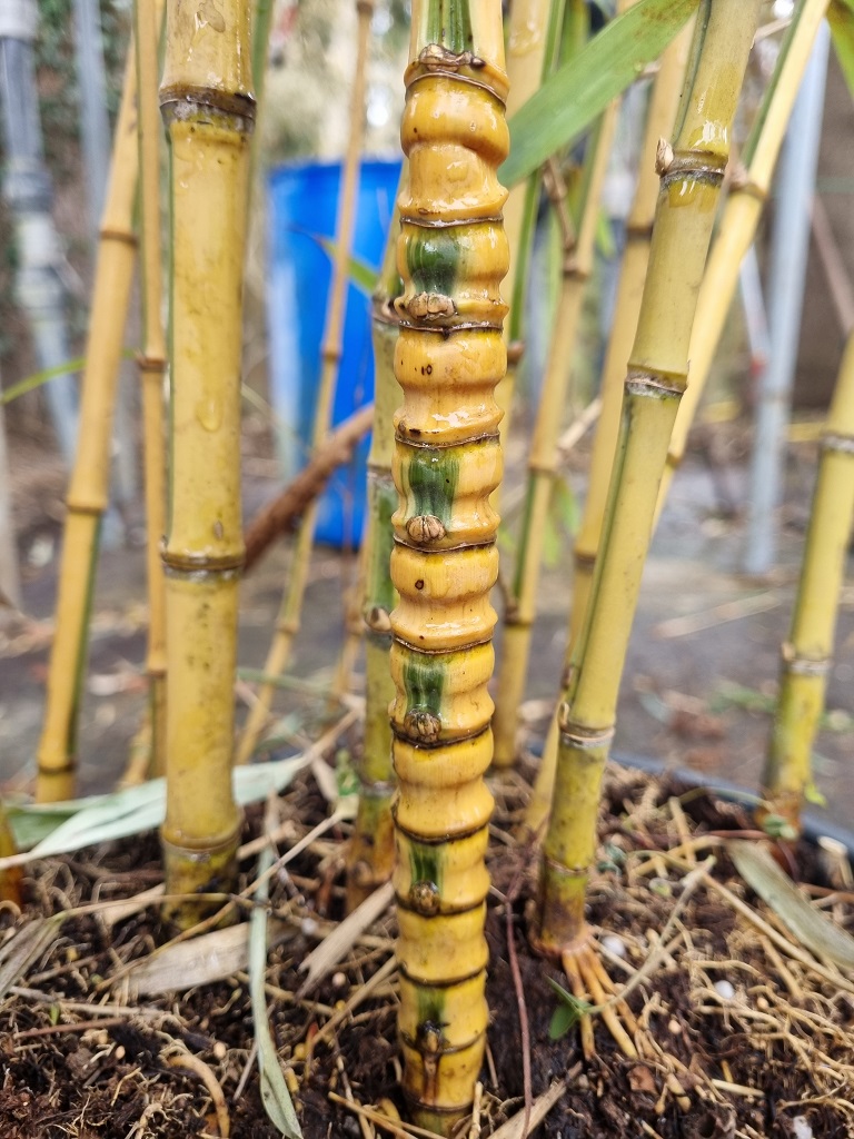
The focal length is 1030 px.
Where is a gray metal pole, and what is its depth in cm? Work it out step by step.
Location: (786, 306)
Edges: (754, 571), (822, 25)
Span in the image = √((822 − 754)² + (571 − 25)²) = 550 px
True span ≈ 103.8 cm
Depth = focal length × true span / span in the image = 1030 × 103.8 / 550 = 194.4 cm
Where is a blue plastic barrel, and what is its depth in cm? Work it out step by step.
Location: (305, 320)
Edges: (323, 162), (323, 538)
Span in the image = 538 − 162 = 376 px
True span ≈ 77.1 cm
Depth = focal length × true span / span in the image = 1030 × 77.1 / 376 = 211.2 cm
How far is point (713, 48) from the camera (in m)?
0.537
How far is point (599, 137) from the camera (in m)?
0.761
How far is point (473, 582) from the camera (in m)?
0.539
